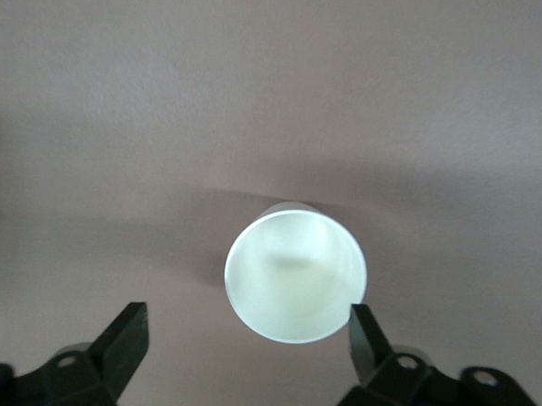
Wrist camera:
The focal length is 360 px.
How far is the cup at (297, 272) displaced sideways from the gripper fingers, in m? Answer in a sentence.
Centering the tool tip on the cup at (297, 272) calls for a sideways translation of 0.031 m right.
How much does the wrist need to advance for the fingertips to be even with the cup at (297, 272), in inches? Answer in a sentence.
Along the tool axis, the cup at (297, 272) sits beyond the tool tip by 4.2 in.
